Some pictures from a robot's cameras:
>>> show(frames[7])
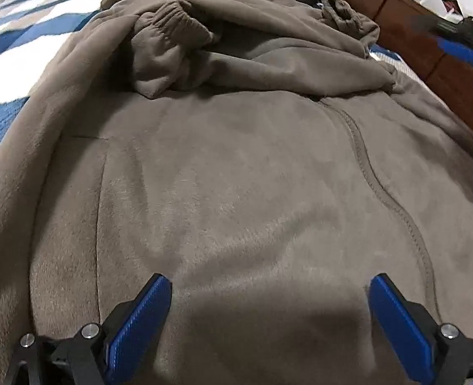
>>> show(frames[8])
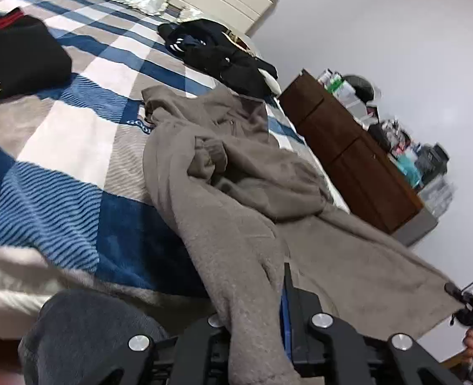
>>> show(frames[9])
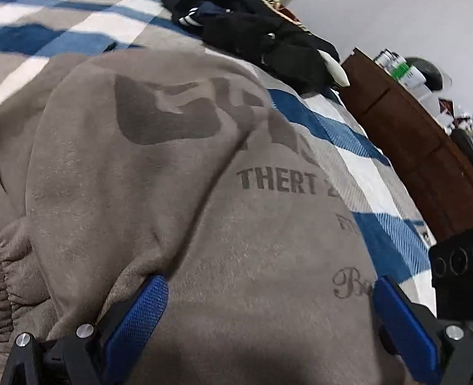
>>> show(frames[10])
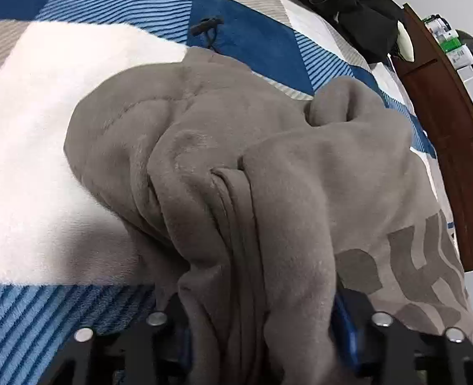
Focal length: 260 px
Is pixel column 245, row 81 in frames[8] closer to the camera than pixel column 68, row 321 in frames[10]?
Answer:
No
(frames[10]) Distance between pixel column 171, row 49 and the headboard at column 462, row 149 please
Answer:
Approximately 37.8 inches
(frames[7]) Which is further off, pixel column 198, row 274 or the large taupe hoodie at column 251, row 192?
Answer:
The large taupe hoodie at column 251, row 192
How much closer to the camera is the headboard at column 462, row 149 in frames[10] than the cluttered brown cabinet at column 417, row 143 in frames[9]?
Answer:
5.0 inches
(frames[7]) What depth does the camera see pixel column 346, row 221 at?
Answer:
Approximately 5.0 inches
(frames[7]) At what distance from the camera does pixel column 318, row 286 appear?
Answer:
Approximately 4.1 inches
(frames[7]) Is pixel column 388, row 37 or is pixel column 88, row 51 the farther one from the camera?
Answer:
Pixel column 388, row 37
